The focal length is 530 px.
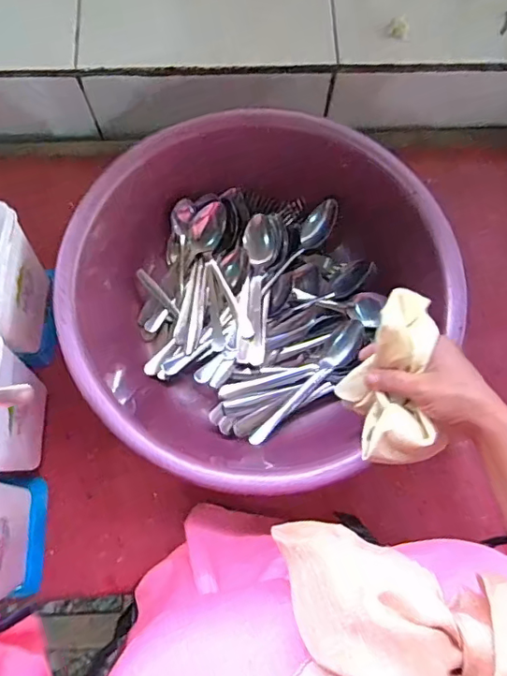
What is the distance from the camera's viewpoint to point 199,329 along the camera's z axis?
0.615 m

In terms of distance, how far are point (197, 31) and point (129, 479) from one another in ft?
1.737

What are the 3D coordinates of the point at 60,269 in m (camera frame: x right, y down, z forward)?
(-0.190, -0.067, 0.524)

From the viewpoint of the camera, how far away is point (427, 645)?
185 mm

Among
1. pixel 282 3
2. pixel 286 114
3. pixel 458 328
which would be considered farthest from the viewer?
pixel 282 3

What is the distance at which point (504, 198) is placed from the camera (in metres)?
0.706

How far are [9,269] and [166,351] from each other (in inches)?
7.39

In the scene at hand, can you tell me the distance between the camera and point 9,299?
0.508 m

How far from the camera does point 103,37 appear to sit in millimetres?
632

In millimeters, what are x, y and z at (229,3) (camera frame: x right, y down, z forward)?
(-28, -397, 633)

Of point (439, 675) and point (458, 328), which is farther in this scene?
point (458, 328)

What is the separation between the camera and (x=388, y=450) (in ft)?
1.466

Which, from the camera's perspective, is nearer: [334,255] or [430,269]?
[430,269]

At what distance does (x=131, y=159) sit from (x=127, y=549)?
416 mm

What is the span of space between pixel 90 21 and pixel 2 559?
599mm

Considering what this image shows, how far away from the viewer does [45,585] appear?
55.9 cm

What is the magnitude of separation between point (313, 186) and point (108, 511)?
433 millimetres

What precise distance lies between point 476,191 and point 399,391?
1.318 feet

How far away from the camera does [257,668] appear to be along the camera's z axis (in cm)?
23.8

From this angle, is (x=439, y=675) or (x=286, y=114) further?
(x=286, y=114)

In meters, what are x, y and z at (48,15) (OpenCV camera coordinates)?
(-0.247, -0.387, 0.641)

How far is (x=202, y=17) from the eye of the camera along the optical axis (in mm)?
634

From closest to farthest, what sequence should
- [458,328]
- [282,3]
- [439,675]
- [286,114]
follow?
[439,675] → [458,328] → [286,114] → [282,3]
